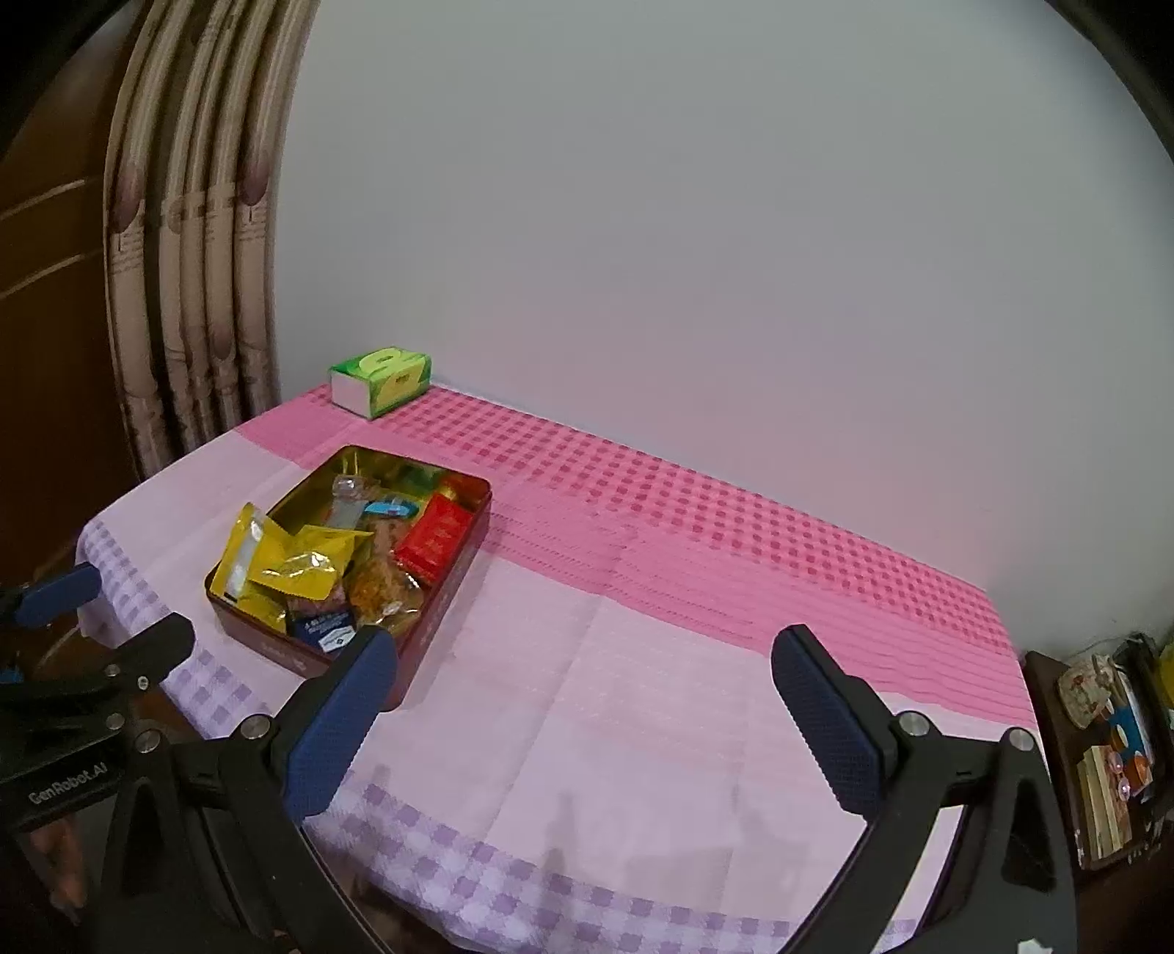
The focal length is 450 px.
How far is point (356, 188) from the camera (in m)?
0.579
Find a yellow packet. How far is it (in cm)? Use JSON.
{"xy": [315, 558], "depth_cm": 28.8}
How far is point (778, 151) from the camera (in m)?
0.385
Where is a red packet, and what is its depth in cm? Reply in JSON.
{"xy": [430, 544], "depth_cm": 37.7}
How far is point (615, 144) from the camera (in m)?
0.444
